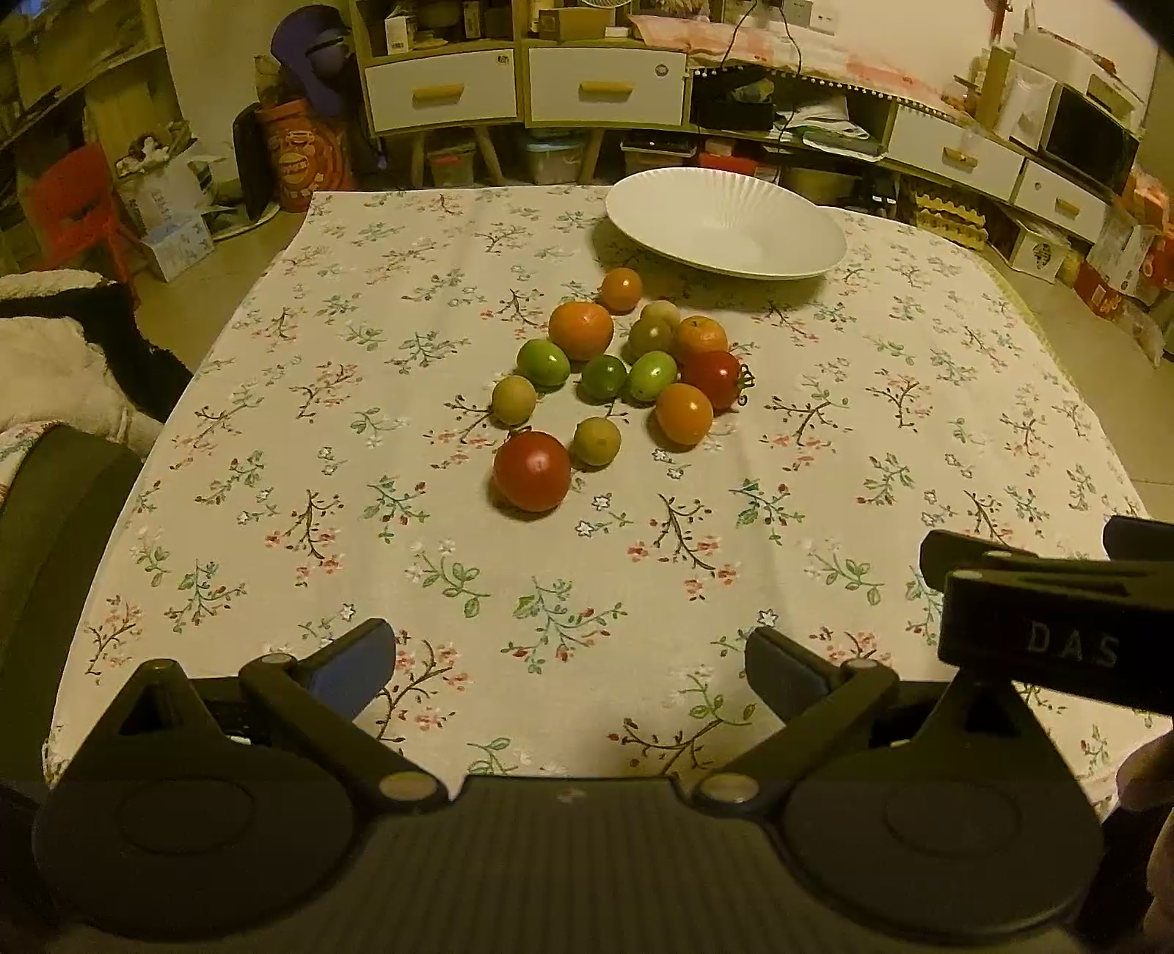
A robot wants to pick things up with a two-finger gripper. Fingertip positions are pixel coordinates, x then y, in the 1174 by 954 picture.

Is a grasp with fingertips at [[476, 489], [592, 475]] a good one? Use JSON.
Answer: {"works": true}

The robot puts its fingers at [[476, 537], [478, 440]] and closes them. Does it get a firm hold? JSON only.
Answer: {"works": false, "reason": "slips"}

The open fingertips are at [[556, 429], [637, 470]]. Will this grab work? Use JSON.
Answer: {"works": true}

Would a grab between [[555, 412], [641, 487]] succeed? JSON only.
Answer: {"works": true}

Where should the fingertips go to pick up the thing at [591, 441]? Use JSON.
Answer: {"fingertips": [[581, 416], [614, 482]]}

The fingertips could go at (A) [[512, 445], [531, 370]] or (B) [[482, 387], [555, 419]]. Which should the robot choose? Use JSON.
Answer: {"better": "B", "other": "blocked"}

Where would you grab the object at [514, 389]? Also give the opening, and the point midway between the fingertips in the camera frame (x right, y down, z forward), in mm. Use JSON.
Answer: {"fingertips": [[475, 411], [553, 400]], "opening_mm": 46, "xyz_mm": [-33, -56, 314]}

